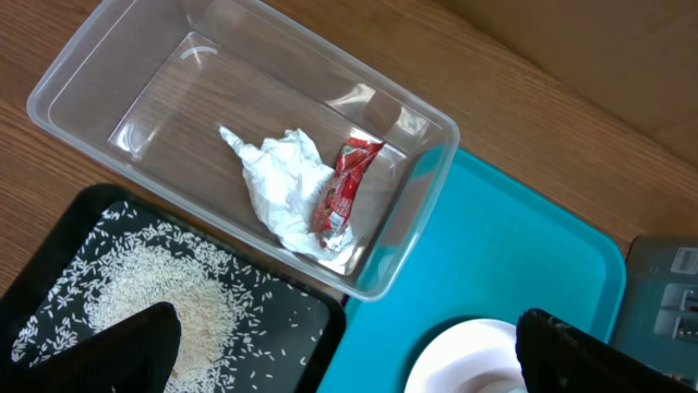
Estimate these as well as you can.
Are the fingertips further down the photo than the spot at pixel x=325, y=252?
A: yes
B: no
A
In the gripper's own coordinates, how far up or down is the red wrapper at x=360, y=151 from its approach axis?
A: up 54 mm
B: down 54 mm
B
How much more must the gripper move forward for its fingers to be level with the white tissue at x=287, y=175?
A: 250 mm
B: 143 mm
A
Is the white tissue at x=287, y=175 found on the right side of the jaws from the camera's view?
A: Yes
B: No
B
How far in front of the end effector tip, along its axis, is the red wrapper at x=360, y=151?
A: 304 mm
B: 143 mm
A
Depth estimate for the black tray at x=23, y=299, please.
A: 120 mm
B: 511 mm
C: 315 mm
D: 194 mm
C
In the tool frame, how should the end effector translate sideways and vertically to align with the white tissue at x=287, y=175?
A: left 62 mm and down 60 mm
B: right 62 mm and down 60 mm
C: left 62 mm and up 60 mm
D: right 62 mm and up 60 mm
A
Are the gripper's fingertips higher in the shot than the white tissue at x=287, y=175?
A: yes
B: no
B
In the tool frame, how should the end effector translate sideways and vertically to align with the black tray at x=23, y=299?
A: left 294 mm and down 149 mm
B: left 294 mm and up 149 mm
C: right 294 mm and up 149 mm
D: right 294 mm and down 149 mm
A
